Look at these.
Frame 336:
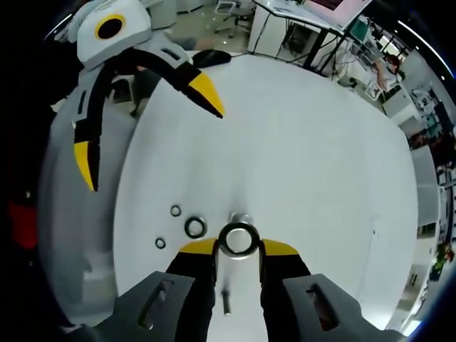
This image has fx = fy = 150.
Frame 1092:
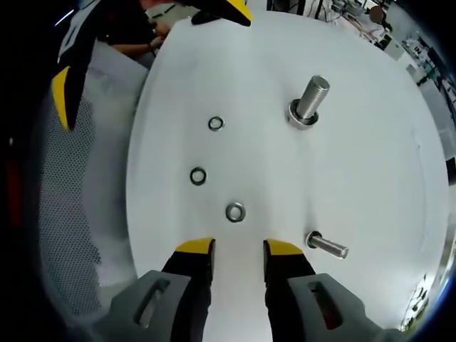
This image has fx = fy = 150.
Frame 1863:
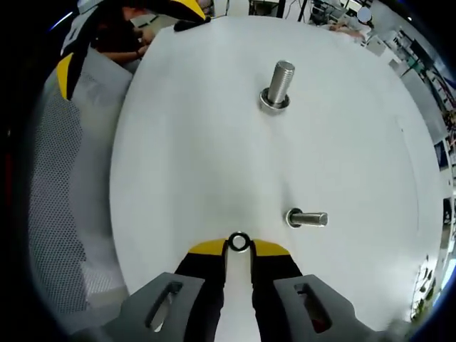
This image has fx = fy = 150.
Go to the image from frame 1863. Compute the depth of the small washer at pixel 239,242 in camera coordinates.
0.125 metres
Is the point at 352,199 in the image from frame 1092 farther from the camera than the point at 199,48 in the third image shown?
no
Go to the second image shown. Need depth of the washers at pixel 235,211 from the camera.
0.145 metres
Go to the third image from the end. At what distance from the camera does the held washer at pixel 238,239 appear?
0.219 metres
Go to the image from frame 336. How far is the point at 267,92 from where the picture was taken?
0.303 metres
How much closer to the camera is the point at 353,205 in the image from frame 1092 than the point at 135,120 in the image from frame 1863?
0.035 metres
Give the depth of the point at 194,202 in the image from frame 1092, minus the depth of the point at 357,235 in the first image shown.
-0.086 metres
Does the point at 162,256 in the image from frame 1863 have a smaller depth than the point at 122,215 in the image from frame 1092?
yes
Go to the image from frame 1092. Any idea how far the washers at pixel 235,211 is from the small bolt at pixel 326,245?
0.092 metres
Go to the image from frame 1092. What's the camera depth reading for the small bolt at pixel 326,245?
0.098 metres
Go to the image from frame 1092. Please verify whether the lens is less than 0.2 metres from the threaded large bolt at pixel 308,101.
yes
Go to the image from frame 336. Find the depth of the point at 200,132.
0.261 metres
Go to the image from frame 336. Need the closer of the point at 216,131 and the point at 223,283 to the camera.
the point at 223,283
